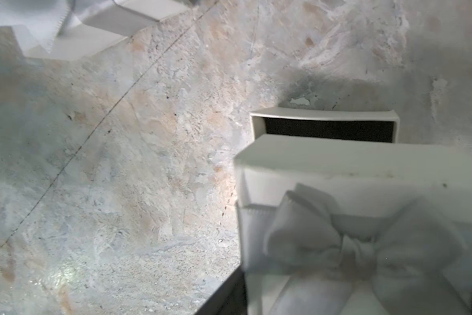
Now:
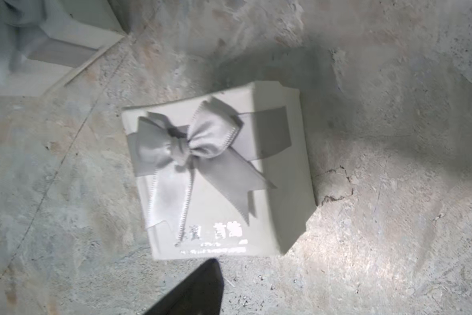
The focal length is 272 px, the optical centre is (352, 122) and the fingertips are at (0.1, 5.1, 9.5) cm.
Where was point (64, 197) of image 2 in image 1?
[88, 177]
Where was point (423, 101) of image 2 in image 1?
out of view
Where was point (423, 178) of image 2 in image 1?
out of view
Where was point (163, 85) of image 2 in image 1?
[230, 74]
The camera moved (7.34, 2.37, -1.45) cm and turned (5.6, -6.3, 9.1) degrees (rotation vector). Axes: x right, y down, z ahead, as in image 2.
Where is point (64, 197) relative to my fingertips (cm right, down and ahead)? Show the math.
In image 1: (88, 177)
Lens distortion: small
Corrected for the turn = (88, 177) rotated by (-5.6, 6.3, -9.1) degrees = (147, 236)
Parallax in x = 147 − 64 = 83 px
Pixels from centre = 147 − 352 = -205 px
Depth = (focal length × move right − pixels from centre × move ahead) ÷ parallax = (272 × 7.34 − (-205) × (-1.45)) ÷ 83 = (1996.48 − 297.25) ÷ 83 = 1699.23 ÷ 83 = 20.5 cm
Right of the camera ≈ -21.9 cm
Down from the camera ≈ 5.3 cm
From the fingertips = (right, down, depth) − fingertips = (-21.9, 5.3, 20.5) − (0.1, 5.1, 9.5) = (-22.0, 0.2, 11.0) cm
If I closed now, would that point be between the fingertips? no
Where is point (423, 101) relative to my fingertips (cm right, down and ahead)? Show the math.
In image 1: out of view, so can't triangulate
Estimated depth ≈ 16.2 cm
Right of the camera = (x − centre x) × depth ÷ focal length = (423 − 352) × 16.2 ÷ 272 = 4.2 cm
Down from the camera = (y − centre y) × depth ÷ focal length = (101 − 122) × 16.2 ÷ 272 = -1.3 cm
From the fingertips = (right, down, depth) − fingertips = (4.2, -1.3, 16.2) − (0.1, 5.1, 9.5) = (4.1, -6.4, 6.7) cm
If I closed now, would that point be between the fingertips? no
